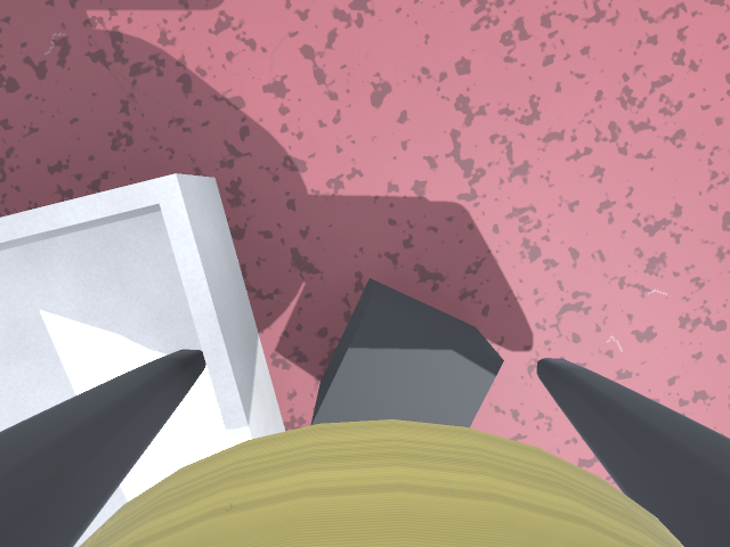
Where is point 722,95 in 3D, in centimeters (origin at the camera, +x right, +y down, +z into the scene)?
(9.6, -4.8, 15.5)

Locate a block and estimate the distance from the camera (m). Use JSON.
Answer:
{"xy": [405, 365], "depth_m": 0.130}

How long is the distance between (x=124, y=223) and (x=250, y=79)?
2.03 inches

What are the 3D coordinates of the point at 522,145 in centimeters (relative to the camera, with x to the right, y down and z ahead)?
(4.3, -3.5, 15.6)

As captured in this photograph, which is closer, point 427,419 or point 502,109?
point 427,419

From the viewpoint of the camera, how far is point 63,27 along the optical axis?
0.497 ft

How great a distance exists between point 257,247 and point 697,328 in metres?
0.127

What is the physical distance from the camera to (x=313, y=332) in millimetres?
163

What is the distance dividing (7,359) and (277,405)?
7.6cm

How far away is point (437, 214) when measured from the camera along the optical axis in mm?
159

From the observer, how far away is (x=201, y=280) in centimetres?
12.7

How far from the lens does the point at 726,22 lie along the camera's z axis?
0.499ft

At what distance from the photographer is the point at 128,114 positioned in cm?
15.5

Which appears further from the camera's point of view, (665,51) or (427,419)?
(665,51)

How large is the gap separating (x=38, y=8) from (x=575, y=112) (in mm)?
145

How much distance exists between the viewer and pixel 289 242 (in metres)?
0.160

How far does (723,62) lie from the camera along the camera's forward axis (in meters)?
0.154
